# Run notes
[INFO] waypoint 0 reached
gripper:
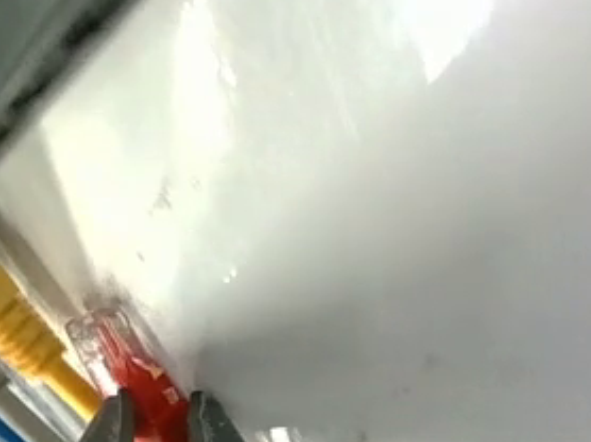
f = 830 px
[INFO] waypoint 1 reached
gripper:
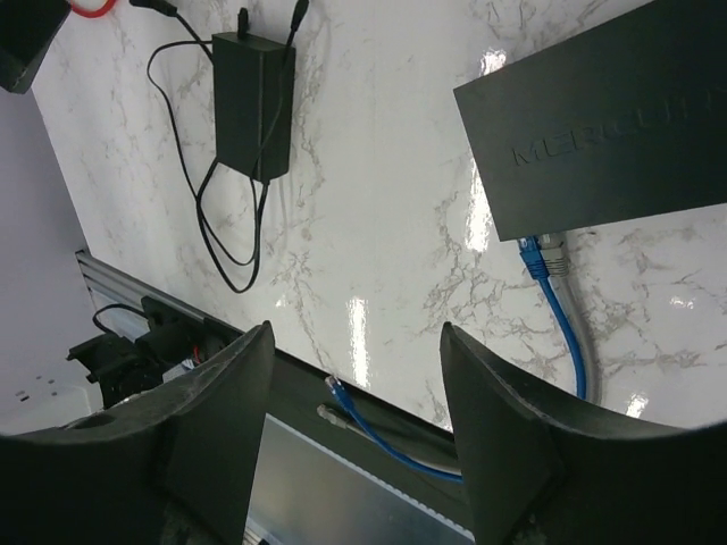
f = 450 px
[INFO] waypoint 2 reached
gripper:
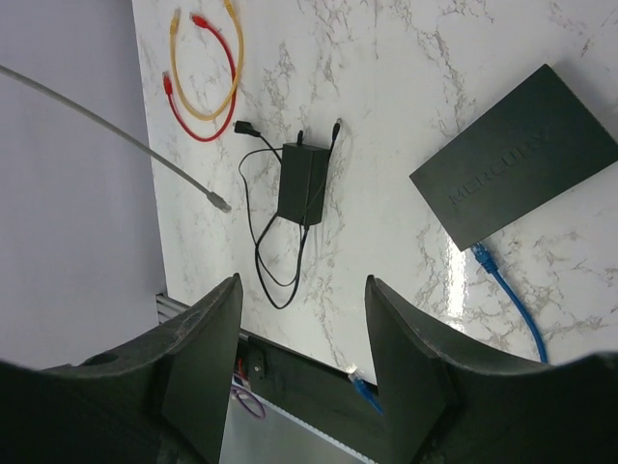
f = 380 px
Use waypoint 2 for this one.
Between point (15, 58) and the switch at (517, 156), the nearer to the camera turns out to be the switch at (517, 156).
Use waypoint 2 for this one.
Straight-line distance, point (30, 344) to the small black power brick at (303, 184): 0.685 meters.
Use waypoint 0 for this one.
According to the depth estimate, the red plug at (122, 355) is 0.144 meters from the camera.
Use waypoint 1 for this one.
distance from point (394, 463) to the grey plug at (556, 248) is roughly 0.327 meters
